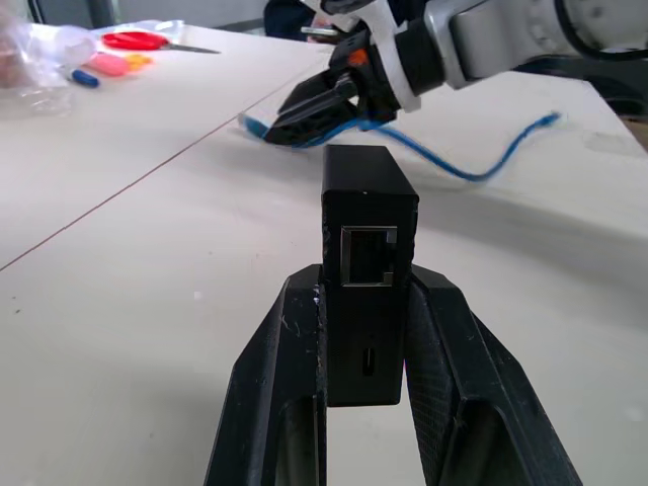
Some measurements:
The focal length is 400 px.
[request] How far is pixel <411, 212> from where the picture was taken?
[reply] 0.081 m
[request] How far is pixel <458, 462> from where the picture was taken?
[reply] 0.064 m
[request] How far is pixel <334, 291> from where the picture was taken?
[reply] 0.085 m
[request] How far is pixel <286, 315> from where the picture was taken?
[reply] 0.072 m
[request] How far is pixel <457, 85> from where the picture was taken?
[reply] 0.256 m
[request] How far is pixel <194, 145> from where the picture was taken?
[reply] 0.329 m
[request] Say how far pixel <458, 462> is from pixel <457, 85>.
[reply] 0.245 m
